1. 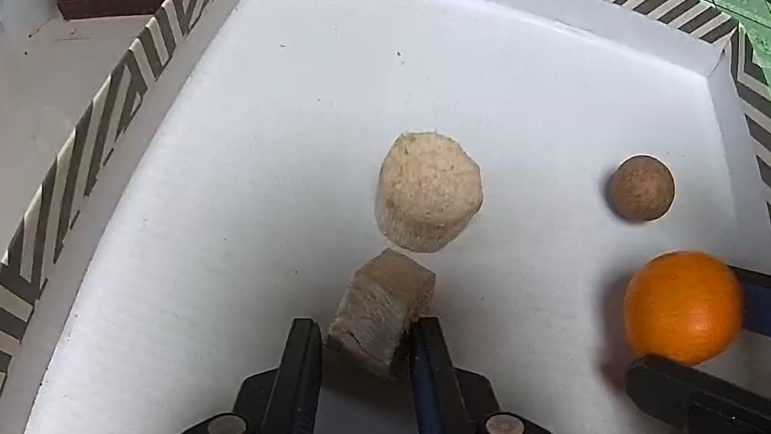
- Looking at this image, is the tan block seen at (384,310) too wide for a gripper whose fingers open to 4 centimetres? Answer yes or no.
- No.
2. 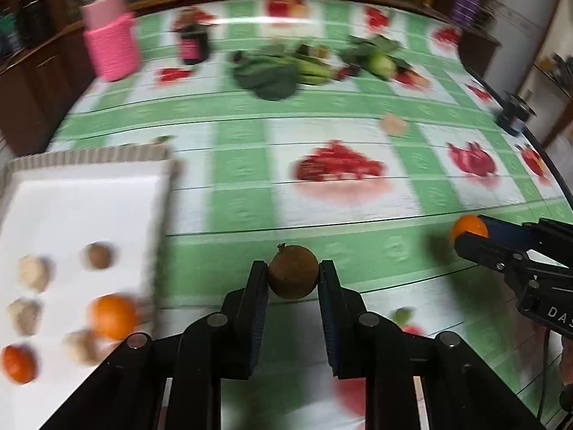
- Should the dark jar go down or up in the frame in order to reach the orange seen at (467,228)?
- Down.
